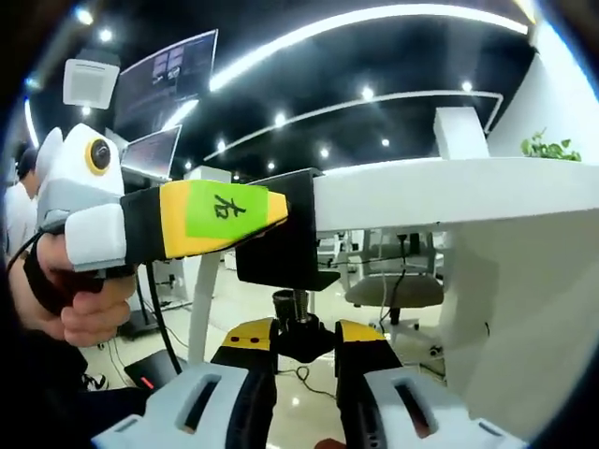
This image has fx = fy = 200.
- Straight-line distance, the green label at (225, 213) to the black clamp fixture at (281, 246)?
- about 0.03 metres
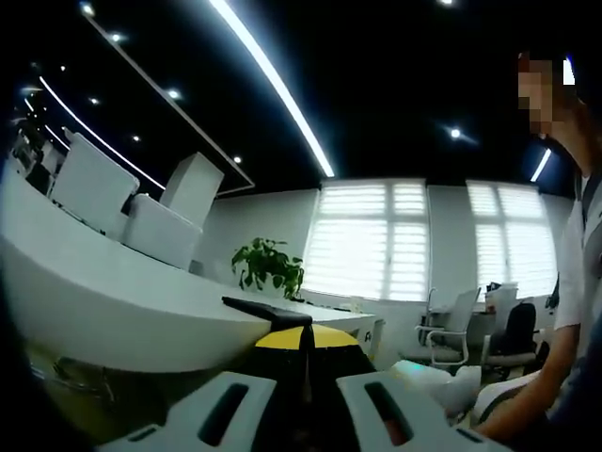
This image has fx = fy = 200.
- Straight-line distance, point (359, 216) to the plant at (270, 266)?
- about 2.00 metres
